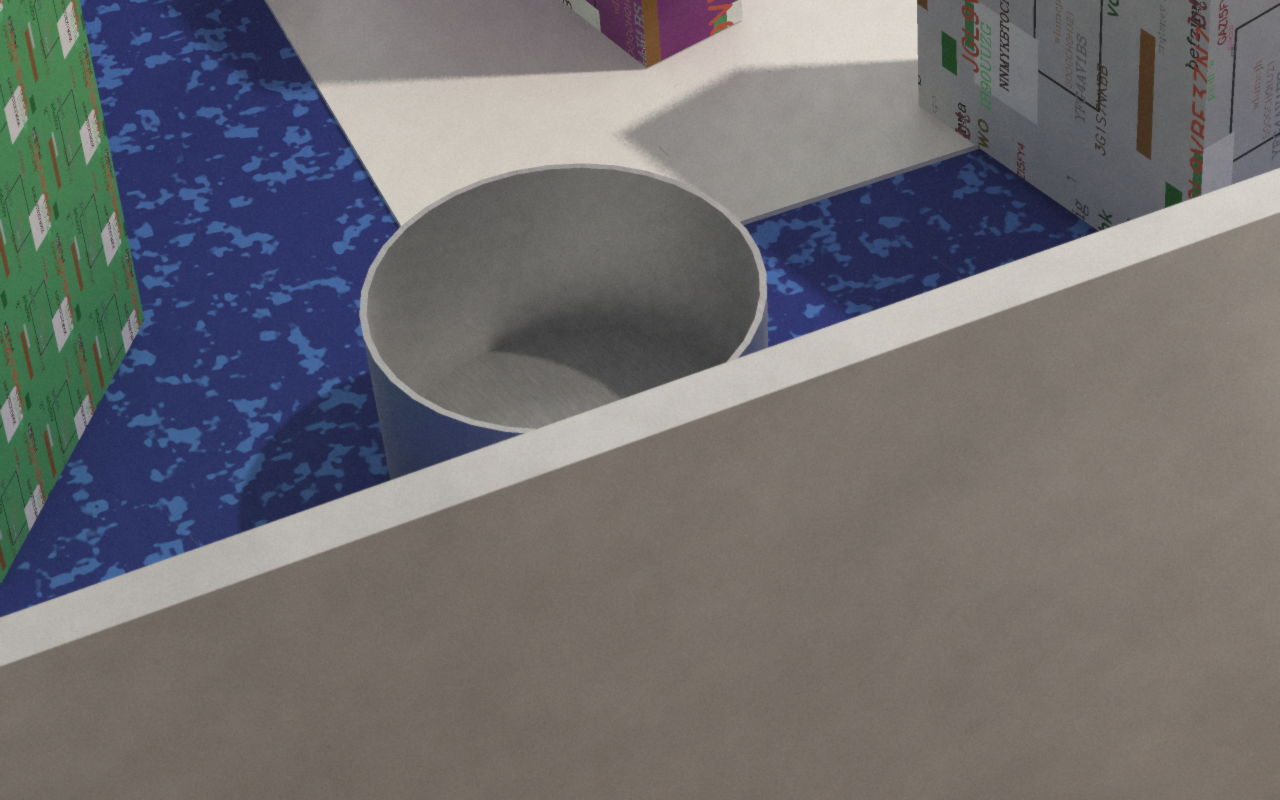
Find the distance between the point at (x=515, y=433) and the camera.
1.52 m
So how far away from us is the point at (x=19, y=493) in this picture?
1.61 m
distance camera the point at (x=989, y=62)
1.73 m
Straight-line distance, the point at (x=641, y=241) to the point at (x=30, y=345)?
0.27 m
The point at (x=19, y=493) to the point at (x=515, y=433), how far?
0.24 m
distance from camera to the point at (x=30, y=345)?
1.60 m
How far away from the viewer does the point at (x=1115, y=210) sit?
1.71 m
